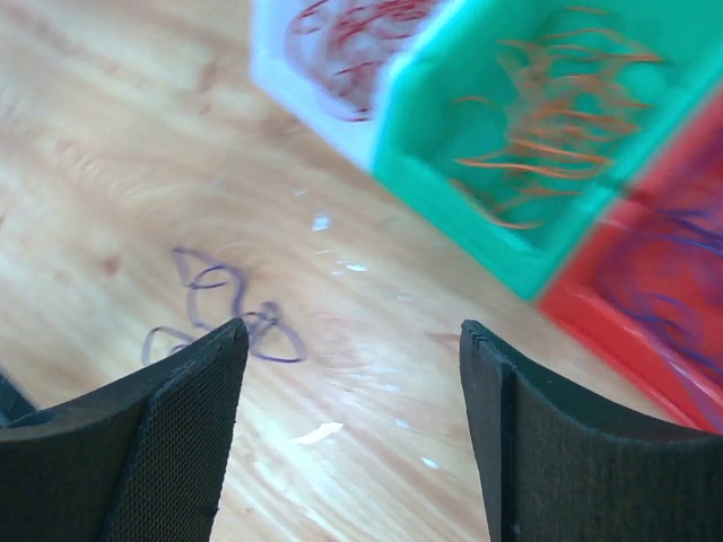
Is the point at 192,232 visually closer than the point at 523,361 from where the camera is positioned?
No

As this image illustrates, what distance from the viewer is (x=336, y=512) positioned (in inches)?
11.24

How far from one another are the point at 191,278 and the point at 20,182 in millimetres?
207

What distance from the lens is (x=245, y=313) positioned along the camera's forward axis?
33.3cm

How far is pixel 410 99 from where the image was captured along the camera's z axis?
0.25m

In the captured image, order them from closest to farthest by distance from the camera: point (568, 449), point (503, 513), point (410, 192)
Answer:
point (568, 449)
point (503, 513)
point (410, 192)

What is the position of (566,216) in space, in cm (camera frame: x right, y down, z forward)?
(9.4, -2.5, 21.9)

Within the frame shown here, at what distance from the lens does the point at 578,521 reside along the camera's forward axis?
63 mm

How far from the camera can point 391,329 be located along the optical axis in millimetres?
302

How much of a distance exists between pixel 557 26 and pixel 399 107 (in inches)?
4.85

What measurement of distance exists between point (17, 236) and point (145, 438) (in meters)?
0.42

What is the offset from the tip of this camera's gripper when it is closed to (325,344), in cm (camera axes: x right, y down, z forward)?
(-2.0, 2.8, 16.2)

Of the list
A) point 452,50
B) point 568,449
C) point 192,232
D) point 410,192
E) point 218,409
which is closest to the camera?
point 568,449

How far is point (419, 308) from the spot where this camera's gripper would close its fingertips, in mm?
154

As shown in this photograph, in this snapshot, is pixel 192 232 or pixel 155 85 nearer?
pixel 192 232

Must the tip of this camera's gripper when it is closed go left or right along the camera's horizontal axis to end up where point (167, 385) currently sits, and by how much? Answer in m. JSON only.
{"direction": "left", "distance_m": 0.034}

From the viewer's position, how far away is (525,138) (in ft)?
0.95

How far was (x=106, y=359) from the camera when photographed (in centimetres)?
35.8

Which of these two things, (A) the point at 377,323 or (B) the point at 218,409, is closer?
(B) the point at 218,409

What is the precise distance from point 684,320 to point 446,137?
0.17 m

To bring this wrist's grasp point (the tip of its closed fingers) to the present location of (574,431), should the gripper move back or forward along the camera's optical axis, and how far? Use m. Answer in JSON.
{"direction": "back", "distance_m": 0.084}

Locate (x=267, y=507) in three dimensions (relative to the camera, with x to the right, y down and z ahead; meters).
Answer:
(-0.057, 0.145, 0.298)

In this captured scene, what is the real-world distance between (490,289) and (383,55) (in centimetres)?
17.8

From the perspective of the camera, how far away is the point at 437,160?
0.993ft

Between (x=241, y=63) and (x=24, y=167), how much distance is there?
218mm

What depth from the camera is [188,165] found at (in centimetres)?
37.8

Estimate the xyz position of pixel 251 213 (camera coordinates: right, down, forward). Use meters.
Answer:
(-0.079, -0.041, 0.351)
